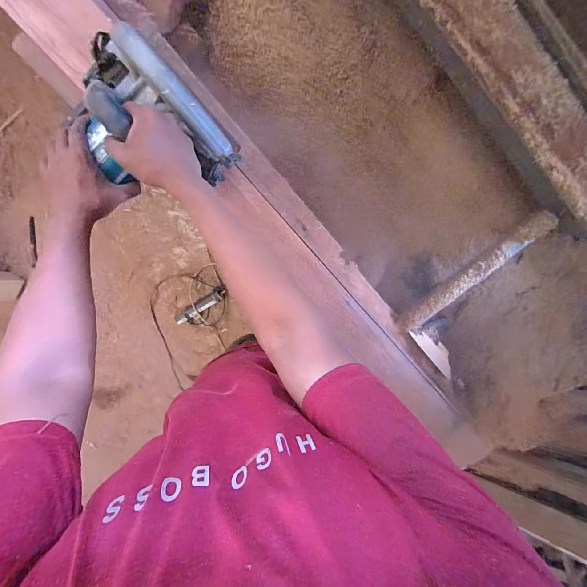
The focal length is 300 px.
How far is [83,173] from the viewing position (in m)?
0.43

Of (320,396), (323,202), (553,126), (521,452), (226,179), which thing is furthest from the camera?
(521,452)

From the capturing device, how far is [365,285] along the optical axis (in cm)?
79.1

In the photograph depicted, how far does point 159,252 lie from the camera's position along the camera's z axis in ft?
4.72

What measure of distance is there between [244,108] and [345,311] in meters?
0.67

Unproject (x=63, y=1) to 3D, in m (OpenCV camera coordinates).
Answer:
(-0.384, -0.489, 0.494)

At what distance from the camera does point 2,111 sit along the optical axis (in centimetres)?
125.5

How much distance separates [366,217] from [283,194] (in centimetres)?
51.1

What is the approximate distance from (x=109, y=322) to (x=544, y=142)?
5.516 feet

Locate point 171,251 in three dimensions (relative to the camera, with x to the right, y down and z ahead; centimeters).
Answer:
(-59.5, -20.7, 144.0)

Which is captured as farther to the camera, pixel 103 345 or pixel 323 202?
pixel 103 345

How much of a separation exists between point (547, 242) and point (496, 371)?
504 mm

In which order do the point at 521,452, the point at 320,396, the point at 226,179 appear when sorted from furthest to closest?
the point at 521,452 → the point at 226,179 → the point at 320,396

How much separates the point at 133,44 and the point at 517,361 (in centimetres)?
138.5

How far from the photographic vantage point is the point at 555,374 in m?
1.04

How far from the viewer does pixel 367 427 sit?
9.90 inches

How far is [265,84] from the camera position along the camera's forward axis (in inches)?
32.21

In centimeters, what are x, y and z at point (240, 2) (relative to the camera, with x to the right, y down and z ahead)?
(-13.0, -71.0, 72.2)

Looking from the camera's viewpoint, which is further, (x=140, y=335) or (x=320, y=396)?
(x=140, y=335)

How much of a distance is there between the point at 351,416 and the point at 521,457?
1.46m

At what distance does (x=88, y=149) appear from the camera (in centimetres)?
43.9

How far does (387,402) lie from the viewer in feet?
0.87

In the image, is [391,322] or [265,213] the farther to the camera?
[391,322]
